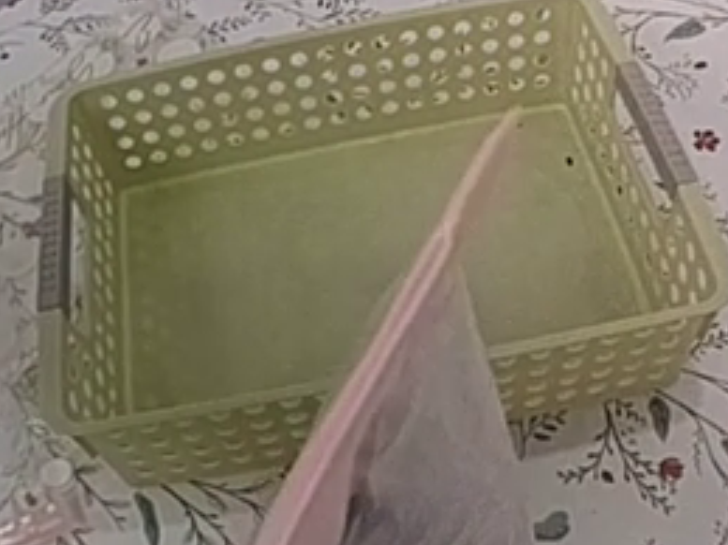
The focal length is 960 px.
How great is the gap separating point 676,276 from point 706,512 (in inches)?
4.20

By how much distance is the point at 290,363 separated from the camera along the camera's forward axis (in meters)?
0.469

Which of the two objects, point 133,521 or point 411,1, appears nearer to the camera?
point 133,521

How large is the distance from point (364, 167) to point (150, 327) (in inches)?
5.88

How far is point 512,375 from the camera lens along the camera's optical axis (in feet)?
1.296

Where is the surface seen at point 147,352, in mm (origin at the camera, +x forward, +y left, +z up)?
(480, 111, -41)

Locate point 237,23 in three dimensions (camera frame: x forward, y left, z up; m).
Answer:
(0.631, 0.083, 0.169)

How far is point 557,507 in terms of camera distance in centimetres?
41.7

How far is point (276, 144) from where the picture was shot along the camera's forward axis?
1.770ft

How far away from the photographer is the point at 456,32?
1.650ft

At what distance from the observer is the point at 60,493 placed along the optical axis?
1.422 ft

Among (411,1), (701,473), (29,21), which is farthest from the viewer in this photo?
(29,21)

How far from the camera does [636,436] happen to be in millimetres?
432

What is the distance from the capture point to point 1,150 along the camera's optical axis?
58.2 cm

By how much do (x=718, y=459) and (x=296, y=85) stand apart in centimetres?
28.8

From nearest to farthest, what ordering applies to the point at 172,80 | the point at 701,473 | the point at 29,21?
1. the point at 701,473
2. the point at 172,80
3. the point at 29,21

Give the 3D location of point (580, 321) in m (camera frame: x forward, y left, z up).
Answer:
(0.469, -0.108, -0.024)

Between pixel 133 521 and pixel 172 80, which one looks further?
pixel 172 80

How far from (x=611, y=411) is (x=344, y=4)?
1.094 ft

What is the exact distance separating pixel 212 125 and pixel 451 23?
0.142m

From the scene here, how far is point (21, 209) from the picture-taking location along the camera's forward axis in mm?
552

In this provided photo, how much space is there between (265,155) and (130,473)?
20.6cm
